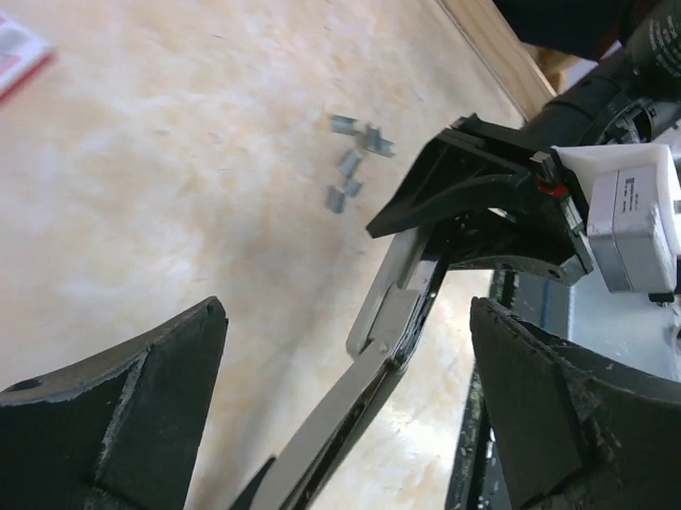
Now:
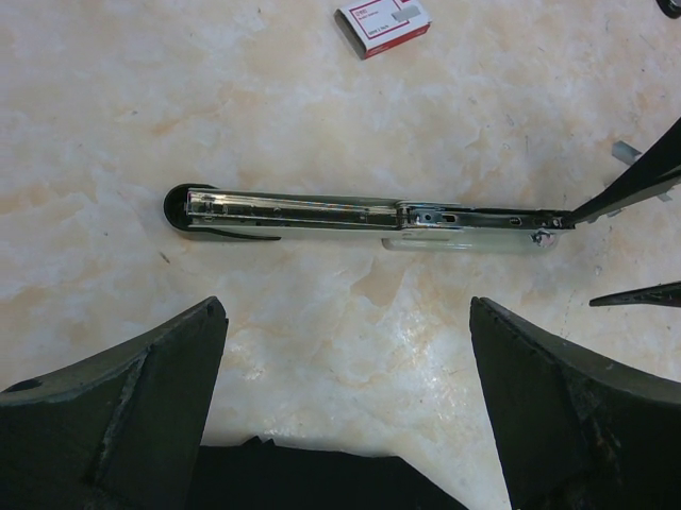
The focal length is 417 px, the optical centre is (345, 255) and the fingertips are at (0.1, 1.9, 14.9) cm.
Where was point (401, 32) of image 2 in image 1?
[14, 75]
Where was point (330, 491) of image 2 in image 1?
out of view
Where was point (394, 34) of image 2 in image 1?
[5, 81]
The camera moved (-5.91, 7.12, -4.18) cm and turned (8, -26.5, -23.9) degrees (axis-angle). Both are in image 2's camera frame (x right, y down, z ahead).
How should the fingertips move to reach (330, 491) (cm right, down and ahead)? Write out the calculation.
Same point in image 1: out of view, so can't triangulate
Estimated depth ≈ 22.8 cm
Right of the camera = (x - centre x) × depth / focal length = (330 - 345) × 22.8 / 417 = -0.8 cm
Down from the camera = (y - centre y) × depth / focal length = (491 - 255) × 22.8 / 417 = 12.9 cm
From the fingertips = (right, down, depth) - fingertips = (-0.8, 12.9, 22.8) - (0.1, 1.9, 14.9) = (-0.9, 11.0, 7.9) cm
Between the fingers? no
